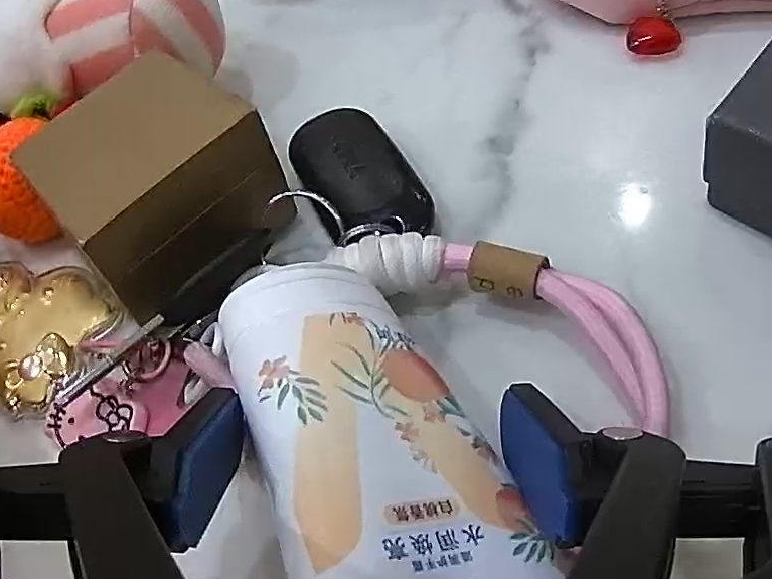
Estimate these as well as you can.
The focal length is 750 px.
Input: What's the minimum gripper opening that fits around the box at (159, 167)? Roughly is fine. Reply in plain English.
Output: That'd be about 6 centimetres.
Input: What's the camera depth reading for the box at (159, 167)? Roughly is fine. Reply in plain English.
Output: I'd say 18 centimetres.
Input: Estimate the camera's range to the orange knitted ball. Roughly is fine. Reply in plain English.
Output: Roughly 22 centimetres.
